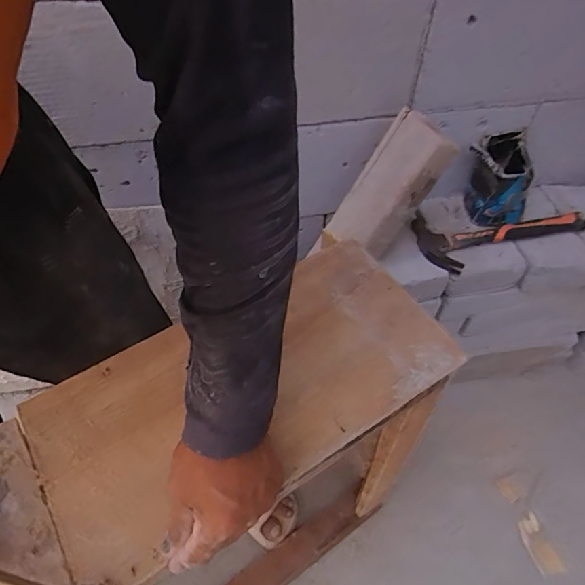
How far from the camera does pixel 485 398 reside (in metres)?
1.098

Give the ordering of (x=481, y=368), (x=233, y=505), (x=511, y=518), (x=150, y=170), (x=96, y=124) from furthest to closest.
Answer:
1. (x=481, y=368)
2. (x=511, y=518)
3. (x=150, y=170)
4. (x=96, y=124)
5. (x=233, y=505)

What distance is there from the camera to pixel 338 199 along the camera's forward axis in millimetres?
865

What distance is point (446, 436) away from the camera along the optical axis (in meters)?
1.071

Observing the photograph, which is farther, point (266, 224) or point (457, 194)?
point (457, 194)

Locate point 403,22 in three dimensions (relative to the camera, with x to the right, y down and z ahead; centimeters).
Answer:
(15.3, -37.3, 64.3)

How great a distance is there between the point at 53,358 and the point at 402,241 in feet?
1.971

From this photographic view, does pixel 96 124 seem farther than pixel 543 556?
No

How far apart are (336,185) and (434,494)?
68.8 cm

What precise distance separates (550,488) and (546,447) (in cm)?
8.7

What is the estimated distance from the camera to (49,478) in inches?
16.82

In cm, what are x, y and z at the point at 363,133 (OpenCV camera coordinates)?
(11.9, -26.7, 78.0)

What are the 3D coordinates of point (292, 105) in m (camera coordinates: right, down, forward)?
(0.000, -0.111, 0.275)

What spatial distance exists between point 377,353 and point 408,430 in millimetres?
135

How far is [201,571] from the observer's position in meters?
0.920

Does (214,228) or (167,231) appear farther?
(167,231)

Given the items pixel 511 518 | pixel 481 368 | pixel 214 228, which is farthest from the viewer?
pixel 481 368

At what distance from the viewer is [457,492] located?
100.5cm

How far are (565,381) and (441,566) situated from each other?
508mm

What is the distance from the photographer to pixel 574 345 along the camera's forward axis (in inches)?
42.15

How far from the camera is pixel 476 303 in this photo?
2.847 ft

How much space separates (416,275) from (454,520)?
53.9 centimetres

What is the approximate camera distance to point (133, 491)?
42.4cm
